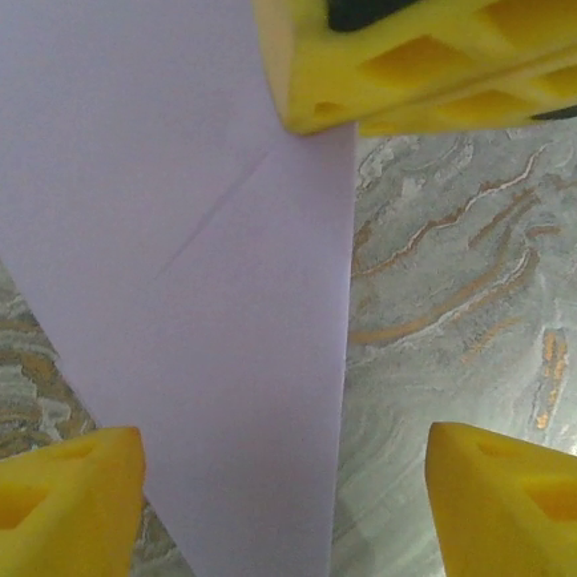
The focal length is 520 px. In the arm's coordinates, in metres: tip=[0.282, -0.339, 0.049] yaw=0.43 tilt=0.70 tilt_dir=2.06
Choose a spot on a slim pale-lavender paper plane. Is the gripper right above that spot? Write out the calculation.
Slim pale-lavender paper plane: at (122, 230)
Spot straight below the gripper: (286, 446)
Offset right in the picture ≈ -0.039 m
Offset up in the picture ≈ 0.047 m
Picture right, in the arm's axes = (cos(yaw), sin(yaw)) = (cos(0.43), sin(0.43)) = (0.909, 0.417)
Picture up, in the arm's axes = (-sin(yaw), cos(yaw)) = (-0.417, 0.909)
Move = offset right · picture right + offset up · picture up = -0.039 · (0.909, 0.417) + 0.047 · (-0.417, 0.909) = (-0.055, 0.026) m
Goal = tip + move = (0.282, -0.339) + (-0.055, 0.026) = (0.227, -0.313) m
Distance to move = √((-0.055)² + 0.026²) = 0.061 m
Lined up (within 0.02 m)? 0.061 ≥ 0.02, so no
